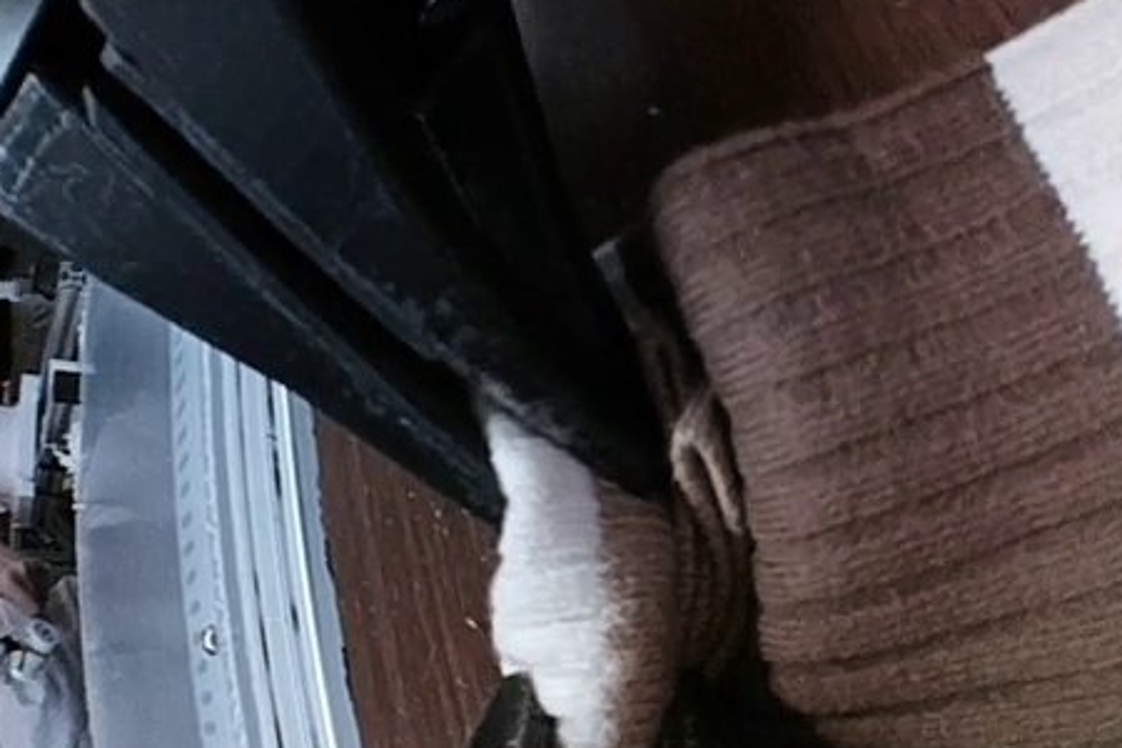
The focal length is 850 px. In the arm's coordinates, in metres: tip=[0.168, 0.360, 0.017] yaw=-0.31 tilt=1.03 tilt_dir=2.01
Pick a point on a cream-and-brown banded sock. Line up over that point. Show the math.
Cream-and-brown banded sock: at (956, 487)
Where the gripper would land: (667, 696)
Offset right in the picture ≈ 0.042 m
Offset up in the picture ≈ 0.026 m
Picture right, in the arm's axes = (cos(yaw), sin(yaw)) = (cos(-0.31), sin(-0.31)) = (0.952, -0.305)
Picture up, in the arm's axes = (-sin(yaw), cos(yaw)) = (0.305, 0.952)
Move = offset right × picture right + offset up × picture up = 0.042 × (0.952, -0.305) + 0.026 × (0.305, 0.952) = (0.048, 0.012) m
Target = tip + move = (0.168, 0.360) + (0.048, 0.012) = (0.216, 0.372) m
Distance to move = √(0.048² + 0.012²) = 0.049 m
Lined up before moving (within 0.02 m)? 0.049 ≥ 0.02, so no
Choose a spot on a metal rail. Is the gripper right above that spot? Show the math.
Metal rail: at (233, 587)
Where the gripper would land: (667, 696)
Offset right in the picture ≈ -0.189 m
Offset up in the picture ≈ -0.006 m (as if seen from straight overhead; perspective puts the point's pixel above the landing spot)
Picture right, in the arm's axes = (cos(yaw), sin(yaw)) = (cos(-0.31), sin(-0.31)) = (0.952, -0.305)
Picture up, in the arm's axes = (-sin(yaw), cos(yaw)) = (0.305, 0.952)
Move = offset right × picture right + offset up × picture up = -0.189 × (0.952, -0.305) + (-0.006) × (0.305, 0.952) = (-0.182, 0.052) m
Target = tip + move = (0.168, 0.360) + (-0.182, 0.052) = (-0.014, 0.412) m
Distance to move = √((-0.182)² + 0.052²) = 0.189 m
Lined up (within 0.02 m)? 0.189 ≥ 0.02, so no
